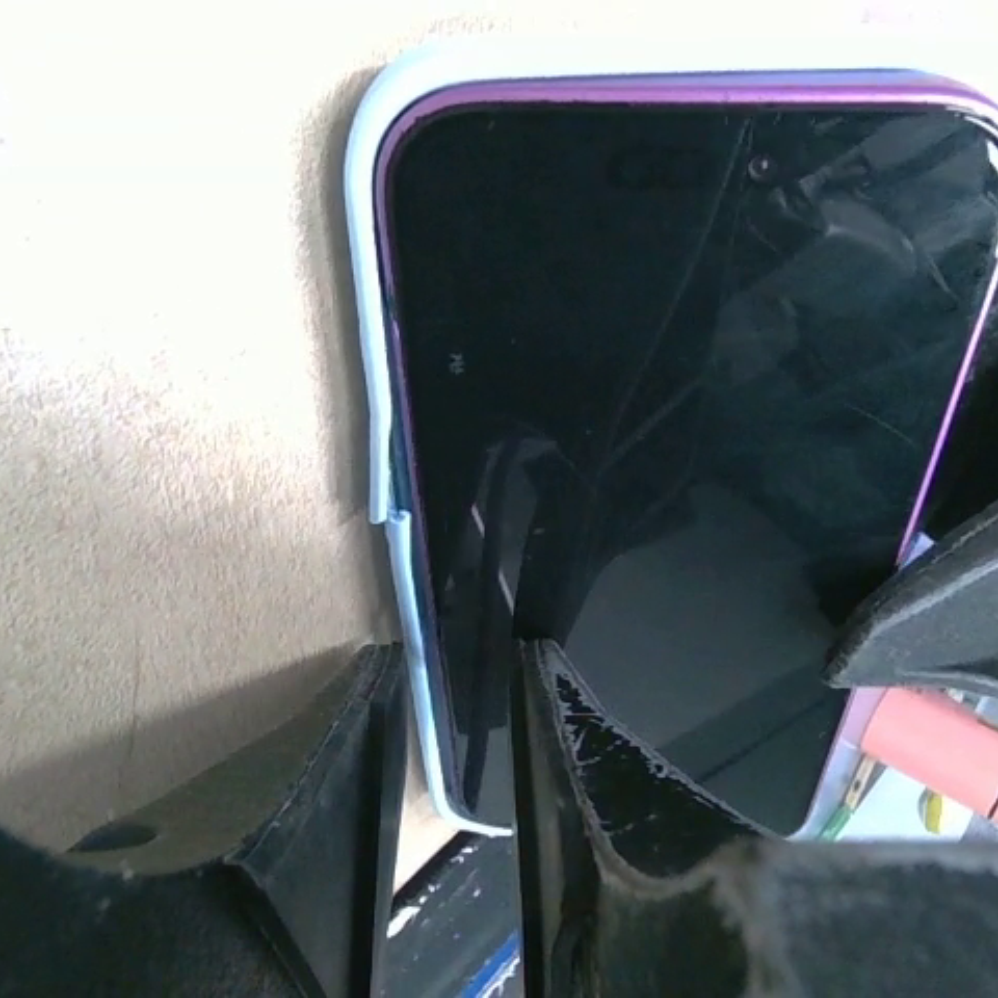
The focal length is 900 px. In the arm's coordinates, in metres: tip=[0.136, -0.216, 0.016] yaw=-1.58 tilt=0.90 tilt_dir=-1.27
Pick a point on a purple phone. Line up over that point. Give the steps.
Purple phone: pixel (693, 250)
Spot straight below the gripper: (456, 655)
Offset right in the picture ≈ 0.022 m
Offset up in the picture ≈ 0.067 m
Picture right, in the arm's axes = (cos(yaw), sin(yaw)) = (cos(-1.58), sin(-1.58)) = (-0.009, -1.000)
Picture up, in the arm's axes = (-sin(yaw), cos(yaw)) = (1.000, -0.009)
Move = offset right × picture right + offset up × picture up = 0.022 × (-0.009, -1.000) + 0.067 × (1.000, -0.009) = (0.067, -0.023) m
Goal = tip + move = (0.136, -0.216) + (0.067, -0.023) = (0.203, -0.239) m
Length of the move = √(0.067² + (-0.023)²) = 0.071 m
Already lined up (within 0.02 m)? 0.071 ≥ 0.02, so no
